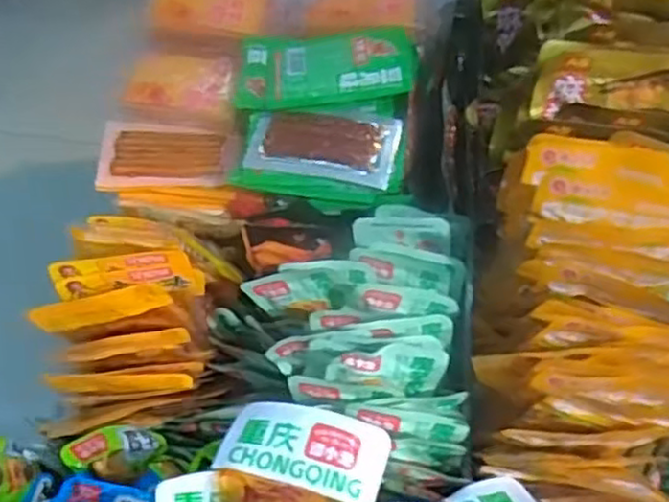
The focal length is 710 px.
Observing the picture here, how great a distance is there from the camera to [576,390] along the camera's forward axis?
1.191 feet

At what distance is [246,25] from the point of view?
2.034 feet

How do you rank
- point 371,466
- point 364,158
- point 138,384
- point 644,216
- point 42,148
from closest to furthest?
1. point 371,466
2. point 644,216
3. point 138,384
4. point 364,158
5. point 42,148

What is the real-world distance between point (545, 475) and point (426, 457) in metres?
0.06

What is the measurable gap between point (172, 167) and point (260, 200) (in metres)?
0.08

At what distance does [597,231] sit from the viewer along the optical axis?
409 mm

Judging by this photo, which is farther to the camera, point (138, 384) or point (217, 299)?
point (217, 299)

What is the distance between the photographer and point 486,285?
503 mm

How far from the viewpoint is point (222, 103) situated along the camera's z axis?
0.59 metres

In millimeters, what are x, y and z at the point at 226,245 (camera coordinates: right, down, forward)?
(-89, -4, 583)

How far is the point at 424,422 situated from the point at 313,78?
0.29 metres

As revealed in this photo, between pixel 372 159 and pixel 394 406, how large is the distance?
205 millimetres

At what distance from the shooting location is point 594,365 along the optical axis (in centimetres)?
36.0

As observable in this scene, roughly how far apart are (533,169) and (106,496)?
0.31m

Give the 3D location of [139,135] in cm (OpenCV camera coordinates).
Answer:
(-16.3, -9.6, 59.2)

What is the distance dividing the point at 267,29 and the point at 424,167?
196mm

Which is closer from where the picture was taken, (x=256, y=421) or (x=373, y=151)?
(x=256, y=421)

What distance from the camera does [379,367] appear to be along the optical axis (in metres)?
0.42

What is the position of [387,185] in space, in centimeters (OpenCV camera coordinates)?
(3.9, -4.9, 52.7)

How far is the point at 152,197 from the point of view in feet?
1.91

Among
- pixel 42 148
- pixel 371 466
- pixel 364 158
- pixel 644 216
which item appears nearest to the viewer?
pixel 371 466

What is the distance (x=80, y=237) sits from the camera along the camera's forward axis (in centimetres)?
51.8
